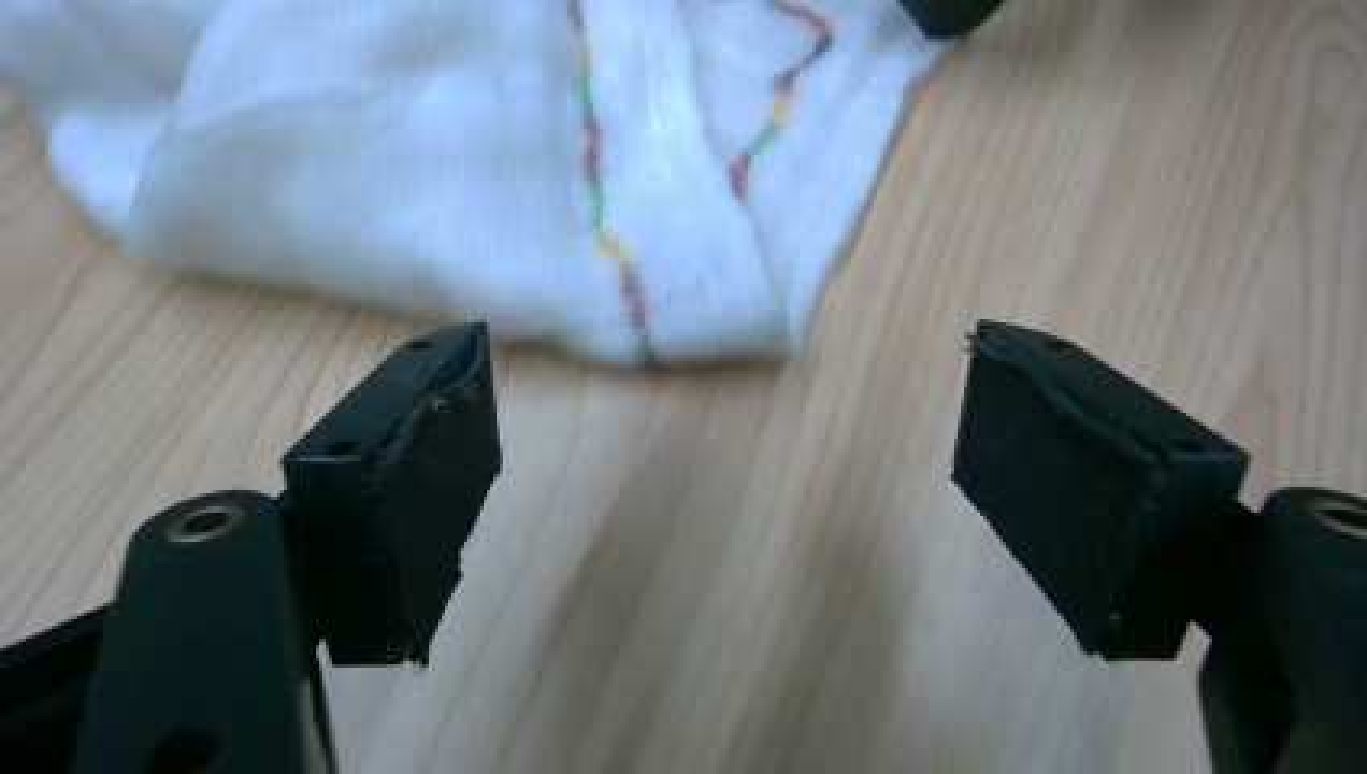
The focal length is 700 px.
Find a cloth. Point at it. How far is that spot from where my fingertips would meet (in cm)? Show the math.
Where the fingertips would meet: pixel (743, 433), depth ≈ 11.4 cm
Cloth: pixel (575, 169), depth ≈ 14.7 cm
Forward = object depth − fingertip depth = 14.7 − 11.4 = 3.3 cm
Right of the fingertips ≈ -3.2 cm
Down from the fingertips ≈ -5.3 cm
Distance = √(forward² + right² + down²) = √(3.3² + (-3.2)² + (-5.3)²) = 7.0 cm
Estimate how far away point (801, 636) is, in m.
0.116
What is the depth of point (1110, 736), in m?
0.108
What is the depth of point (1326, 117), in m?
0.165
